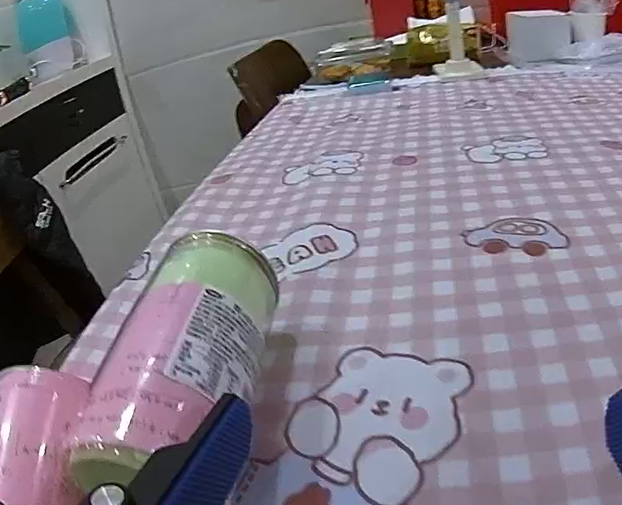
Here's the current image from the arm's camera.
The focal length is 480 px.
the pink cup at pixel x=27, y=445 depth estimate ... 158 millimetres
spatial distance the point at x=385, y=301 to the pink checked tablecloth at pixel x=500, y=178 ... 171 millimetres
depth of the pink checked tablecloth at pixel x=500, y=178 ... 367 millimetres
